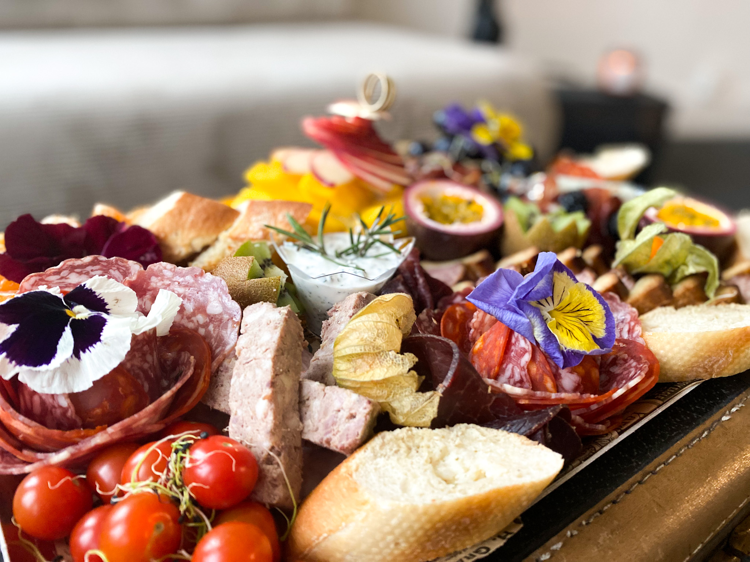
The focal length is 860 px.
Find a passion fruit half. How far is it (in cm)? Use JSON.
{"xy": [450, 218], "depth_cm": 47.8}
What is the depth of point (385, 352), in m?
0.328
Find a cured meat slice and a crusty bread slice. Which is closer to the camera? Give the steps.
Cured meat slice: pixel (81, 272), depth ~ 34.7 cm
Crusty bread slice: pixel (252, 228), depth ~ 40.4 cm
Comparison: 34.7 < 40.4
Closer: cured meat slice
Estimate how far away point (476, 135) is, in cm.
61.4
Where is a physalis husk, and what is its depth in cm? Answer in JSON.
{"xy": [384, 360], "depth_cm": 32.6}
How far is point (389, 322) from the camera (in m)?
0.333
